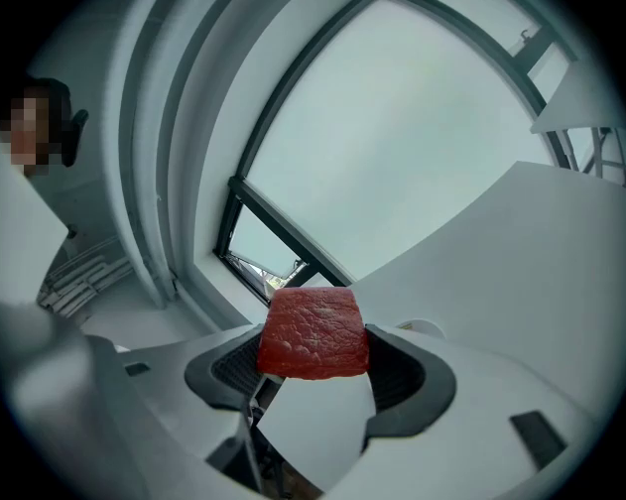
distance from camera to the spot at (252,208) - 1004mm
distance from the spot at (420,336) to the spot at (252,208) - 1112mm
farthest of the spot at (278,365) and the spot at (422,150) - the spot at (422,150)
